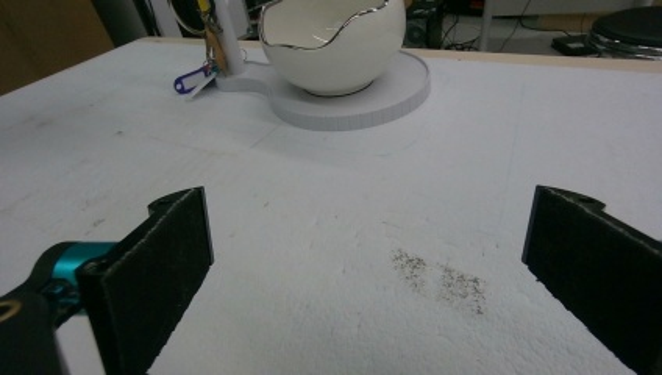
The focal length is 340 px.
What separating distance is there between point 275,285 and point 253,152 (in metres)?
0.140

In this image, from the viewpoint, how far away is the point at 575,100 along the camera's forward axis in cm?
29.1

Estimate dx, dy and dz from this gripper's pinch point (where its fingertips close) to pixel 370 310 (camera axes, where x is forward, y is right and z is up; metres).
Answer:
(0.058, 0.011, -0.055)

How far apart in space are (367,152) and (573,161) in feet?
0.473

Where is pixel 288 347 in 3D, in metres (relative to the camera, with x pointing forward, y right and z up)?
(0.161, -0.020, -0.077)

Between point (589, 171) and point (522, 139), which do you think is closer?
point (589, 171)

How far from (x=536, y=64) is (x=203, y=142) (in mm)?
346

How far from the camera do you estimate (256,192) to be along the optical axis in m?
0.251

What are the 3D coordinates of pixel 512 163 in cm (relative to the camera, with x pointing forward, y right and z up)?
(23.9, 12.9, 1.7)

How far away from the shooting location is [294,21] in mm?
344

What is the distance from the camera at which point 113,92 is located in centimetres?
44.8

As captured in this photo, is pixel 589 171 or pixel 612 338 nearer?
pixel 612 338

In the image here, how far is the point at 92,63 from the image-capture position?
56.4 cm

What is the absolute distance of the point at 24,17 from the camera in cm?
131.4

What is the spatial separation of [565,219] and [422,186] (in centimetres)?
15.6

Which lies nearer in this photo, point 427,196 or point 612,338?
point 612,338

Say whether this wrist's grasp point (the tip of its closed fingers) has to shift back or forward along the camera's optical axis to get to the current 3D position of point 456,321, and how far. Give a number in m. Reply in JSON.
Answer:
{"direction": "forward", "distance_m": 0.048}

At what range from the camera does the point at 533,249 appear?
3.51 inches

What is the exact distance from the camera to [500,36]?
1.991 metres

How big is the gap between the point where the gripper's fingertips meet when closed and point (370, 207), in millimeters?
115

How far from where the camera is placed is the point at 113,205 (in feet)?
0.862

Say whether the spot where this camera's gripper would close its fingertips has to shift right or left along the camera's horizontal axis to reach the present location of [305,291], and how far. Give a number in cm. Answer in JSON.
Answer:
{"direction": "left", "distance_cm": 2.3}

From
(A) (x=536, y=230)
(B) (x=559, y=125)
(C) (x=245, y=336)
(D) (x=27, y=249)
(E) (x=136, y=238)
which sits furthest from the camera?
(B) (x=559, y=125)

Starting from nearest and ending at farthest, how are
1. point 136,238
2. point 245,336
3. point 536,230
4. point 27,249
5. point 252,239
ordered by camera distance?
point 136,238 → point 536,230 → point 245,336 → point 252,239 → point 27,249

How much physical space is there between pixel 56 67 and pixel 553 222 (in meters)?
1.896

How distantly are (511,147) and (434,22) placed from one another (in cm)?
163.5

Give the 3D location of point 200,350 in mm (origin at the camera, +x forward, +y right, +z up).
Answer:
(165, -64, -80)
